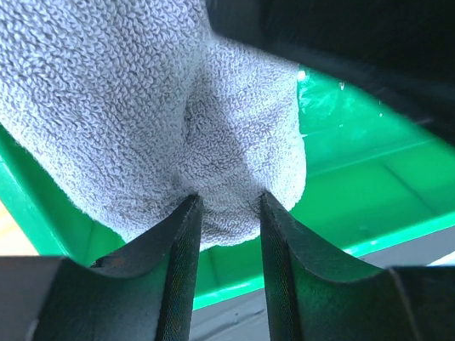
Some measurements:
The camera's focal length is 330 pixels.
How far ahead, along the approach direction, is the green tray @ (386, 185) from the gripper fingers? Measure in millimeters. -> 36
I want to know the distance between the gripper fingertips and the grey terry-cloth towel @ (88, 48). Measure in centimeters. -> 9
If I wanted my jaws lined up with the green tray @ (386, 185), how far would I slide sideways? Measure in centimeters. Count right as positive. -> 9
